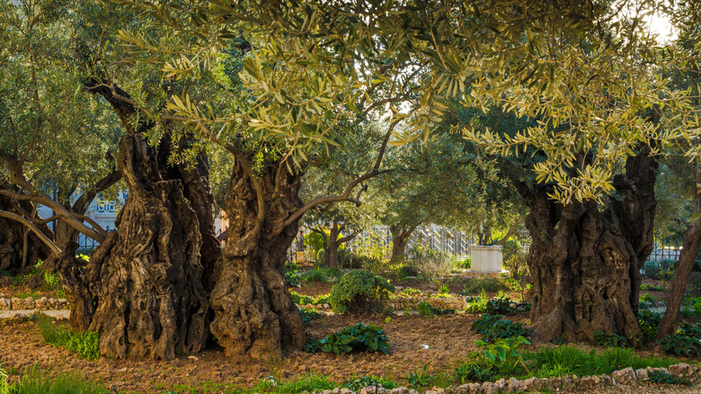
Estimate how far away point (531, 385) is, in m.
5.42
